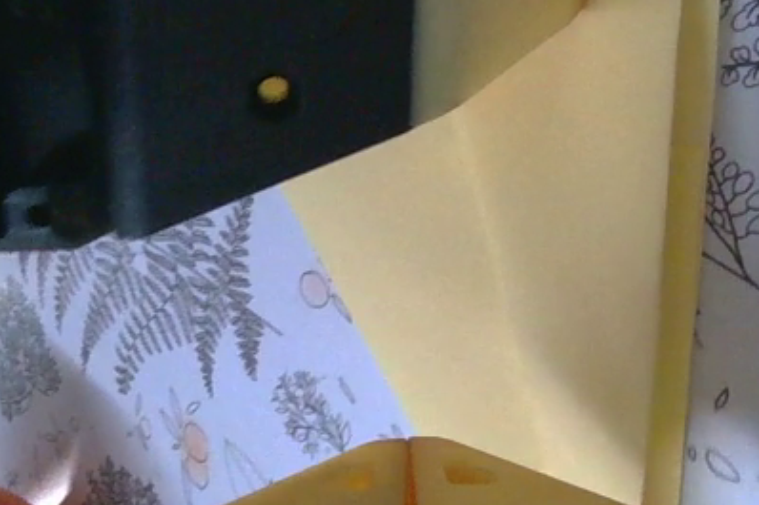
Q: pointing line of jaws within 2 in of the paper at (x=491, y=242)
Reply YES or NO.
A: YES
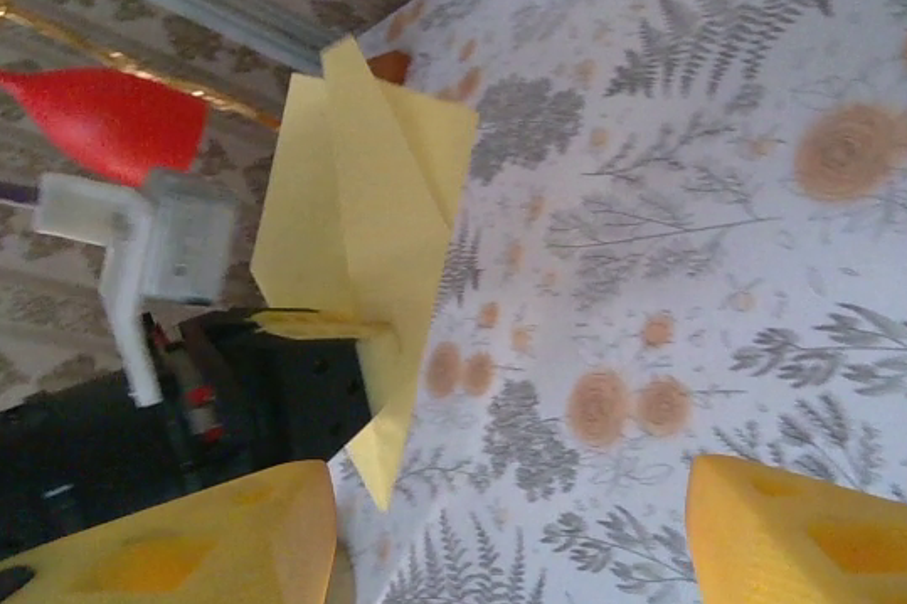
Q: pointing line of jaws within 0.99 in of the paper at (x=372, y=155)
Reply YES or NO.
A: NO
